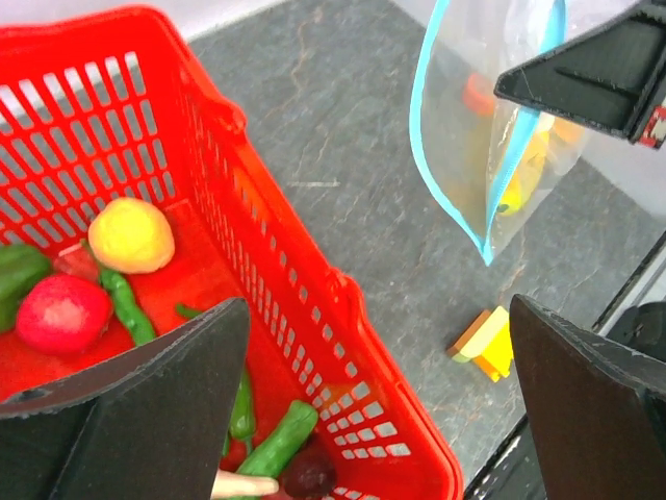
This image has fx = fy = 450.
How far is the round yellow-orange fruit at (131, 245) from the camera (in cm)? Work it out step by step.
Physical span ≈ 7.8 cm
Opposite edges: (131, 198), (131, 273)
Span in pixels = 273 - 198 = 75 px
Depth = focal length × physical span / span in pixels = 450 × 7.8 / 75 = 46.8 cm
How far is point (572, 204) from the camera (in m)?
0.674
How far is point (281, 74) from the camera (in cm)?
68.4
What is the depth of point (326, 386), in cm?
38.3
